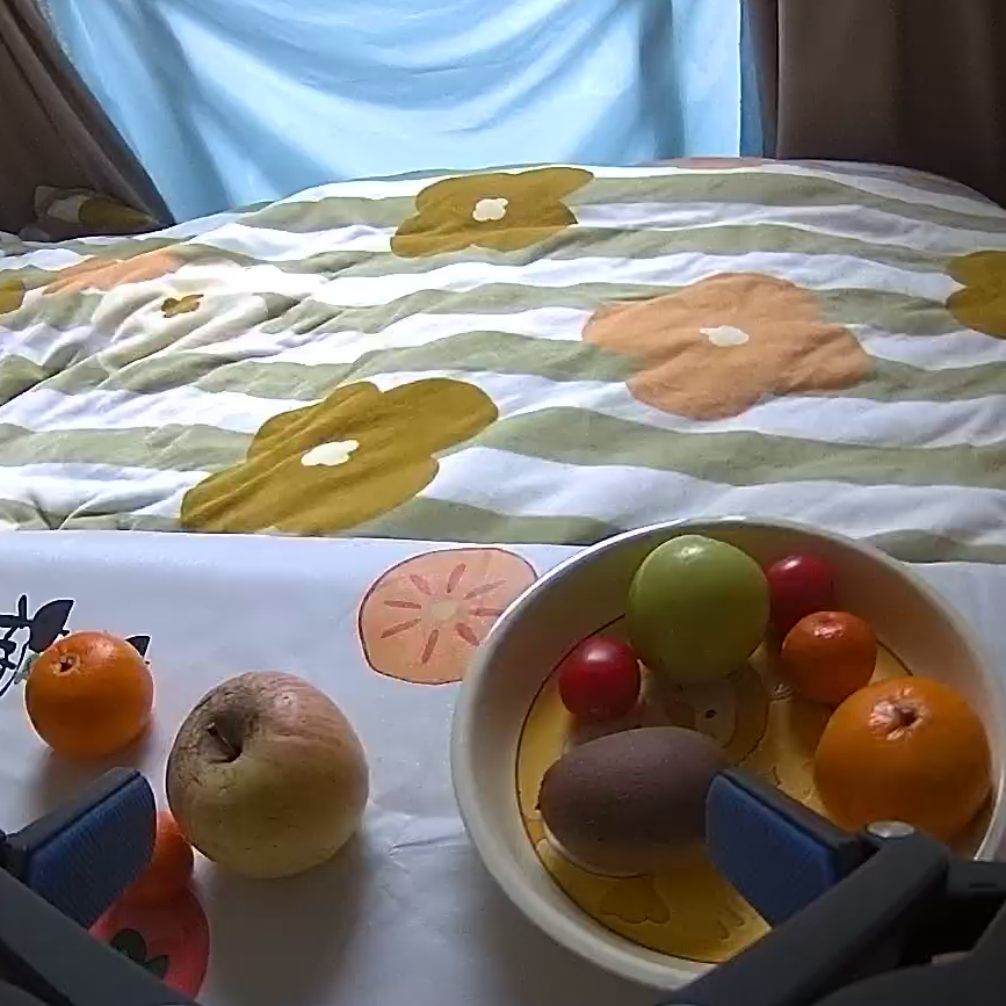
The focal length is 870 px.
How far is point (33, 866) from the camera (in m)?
0.091
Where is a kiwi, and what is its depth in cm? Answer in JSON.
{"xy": [628, 794], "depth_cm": 26.1}
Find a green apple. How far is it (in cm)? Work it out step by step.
Location: (697, 606)
Endpoints: (697, 535), (697, 686)
Apparent size = 686 - 535 = 151 px
Physical size ≈ 5.6 cm
Distance from the camera = focal length × physical size / apparent size = 870 × 5.6 / 151 = 32.3 cm
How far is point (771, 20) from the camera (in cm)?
111.3
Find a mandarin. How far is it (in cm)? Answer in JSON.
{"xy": [826, 656], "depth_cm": 28.9}
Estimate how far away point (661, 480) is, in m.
0.691
